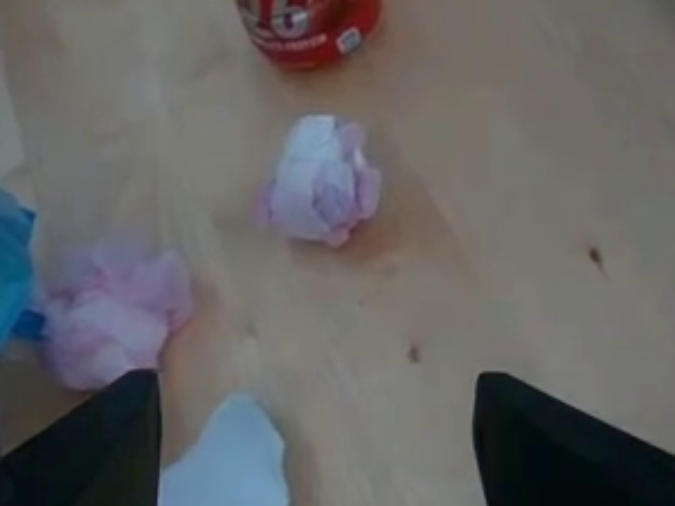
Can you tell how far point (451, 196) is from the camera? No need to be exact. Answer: The distance between the lens and point (451, 196) is 13 inches.
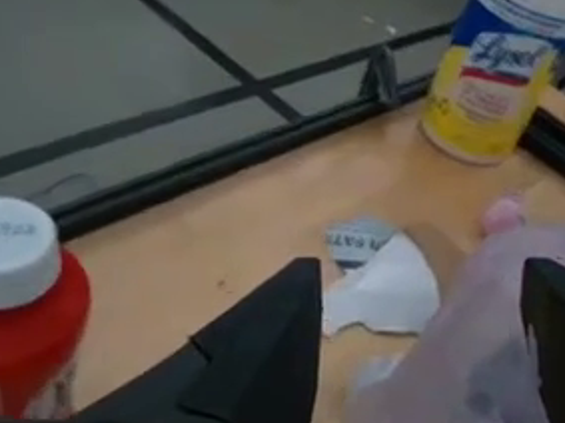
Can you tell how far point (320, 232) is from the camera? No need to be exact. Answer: The distance between the lens and point (320, 232) is 22 inches.
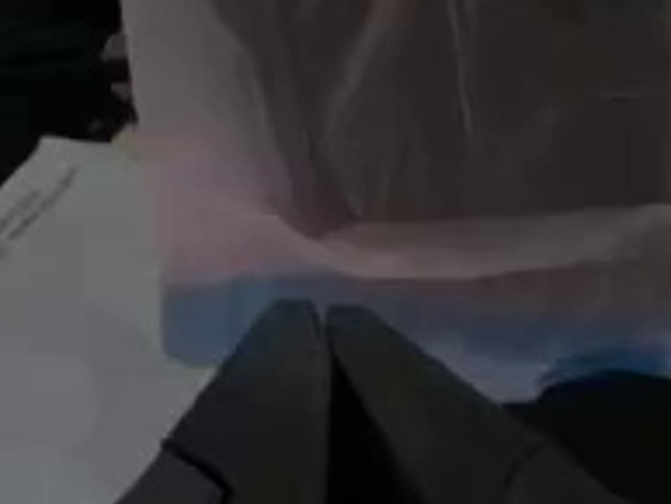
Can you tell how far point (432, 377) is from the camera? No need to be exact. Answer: The distance between the lens and point (432, 377) is 3 inches.
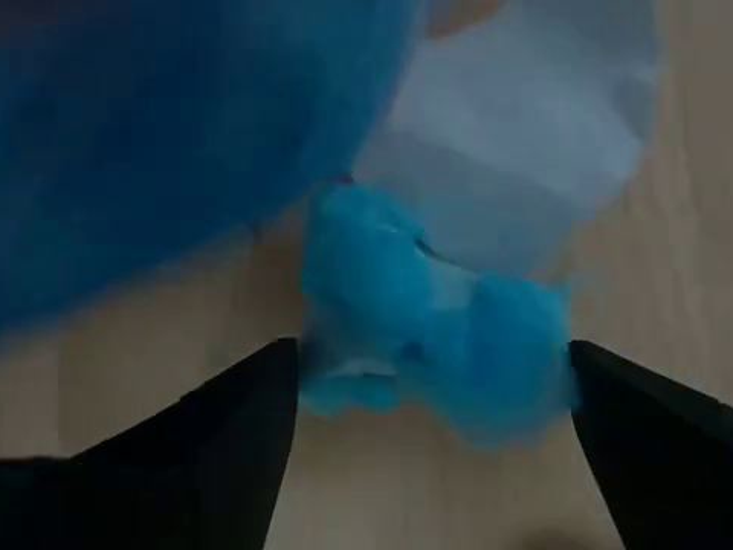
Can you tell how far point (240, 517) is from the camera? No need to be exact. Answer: The distance between the lens and point (240, 517) is 3 inches.
